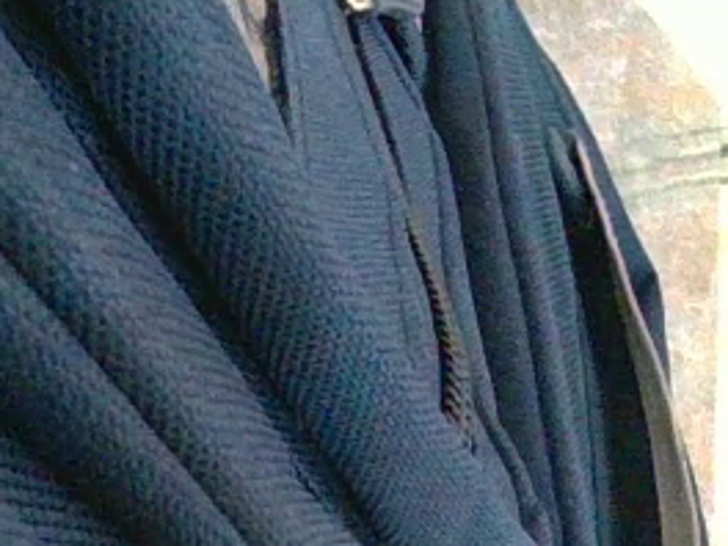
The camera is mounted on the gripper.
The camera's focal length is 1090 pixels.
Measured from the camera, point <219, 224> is 9.3 cm away.
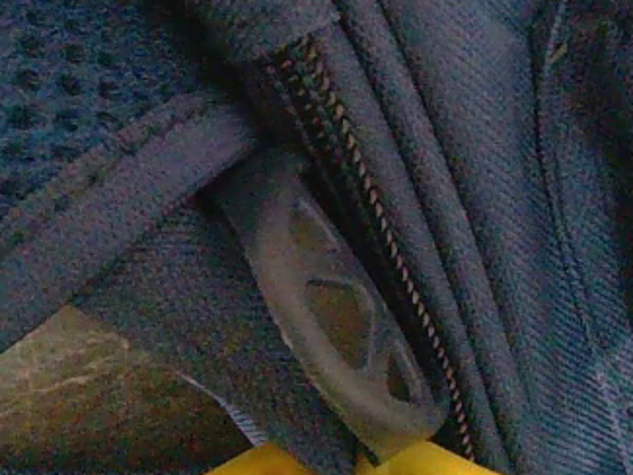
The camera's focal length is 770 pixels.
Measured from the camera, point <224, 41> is 7.7 cm away.
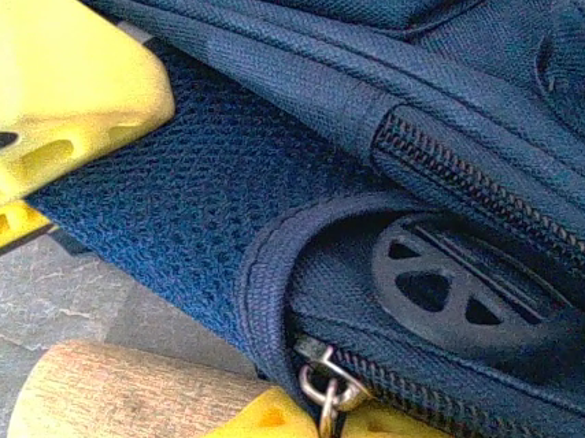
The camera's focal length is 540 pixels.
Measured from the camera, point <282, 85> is 10.5 cm away.
